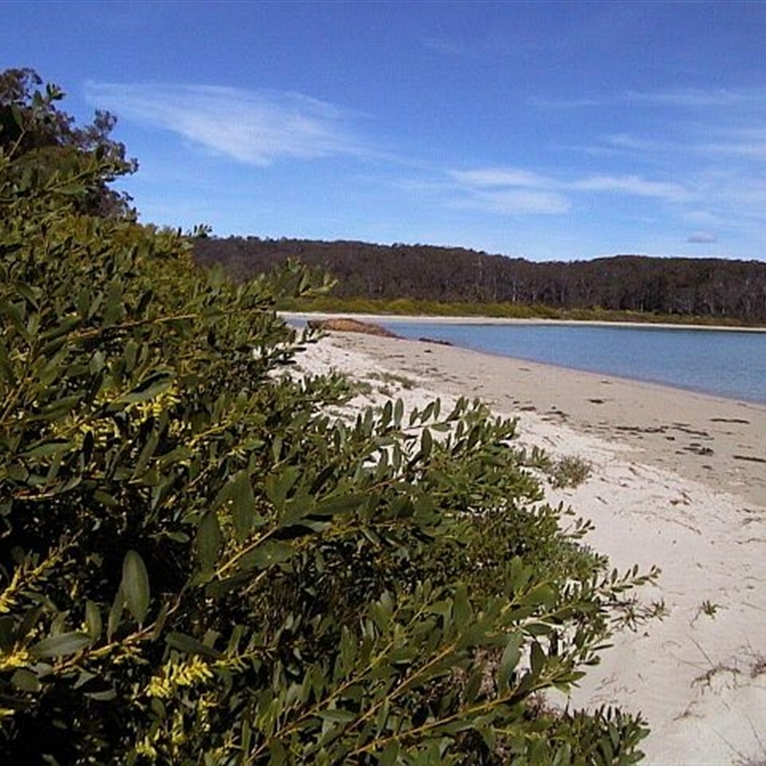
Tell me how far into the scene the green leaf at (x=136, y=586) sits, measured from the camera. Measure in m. 1.224 metres.
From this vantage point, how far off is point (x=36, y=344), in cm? 123.8 centimetres.
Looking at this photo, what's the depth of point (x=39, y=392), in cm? 123.4 centimetres.
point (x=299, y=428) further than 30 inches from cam Yes.
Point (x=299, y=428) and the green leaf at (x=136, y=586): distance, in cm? 23.6 centimetres.
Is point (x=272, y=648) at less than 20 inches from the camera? No.
